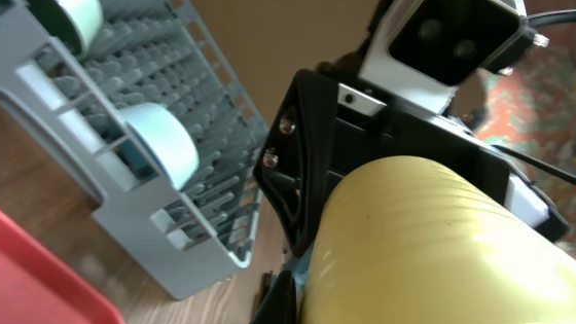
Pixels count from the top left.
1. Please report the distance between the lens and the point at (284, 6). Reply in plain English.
The distance from the camera to the point at (284, 6) is 0.846 m.
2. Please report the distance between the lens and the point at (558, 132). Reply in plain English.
The distance from the camera to the point at (558, 132) is 1.754 m.
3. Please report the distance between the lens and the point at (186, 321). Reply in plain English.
The distance from the camera to the point at (186, 321) is 0.430 m.
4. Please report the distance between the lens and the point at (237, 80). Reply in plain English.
The distance from the camera to the point at (237, 80) is 0.796 m.
